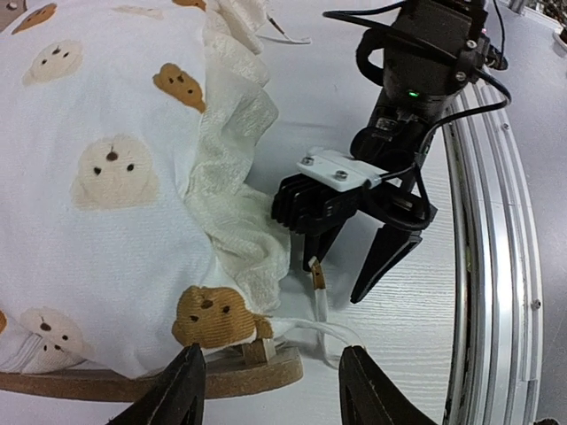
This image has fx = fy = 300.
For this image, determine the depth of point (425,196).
Roughly 7.8 inches

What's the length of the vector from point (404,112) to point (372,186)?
Roughly 2.8 inches

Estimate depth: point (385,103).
Roughly 8.6 inches

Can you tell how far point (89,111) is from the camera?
Roughly 4.7 inches

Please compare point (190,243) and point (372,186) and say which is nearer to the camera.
Point (190,243)

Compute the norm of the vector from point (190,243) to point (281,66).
Roughly 14.2 inches

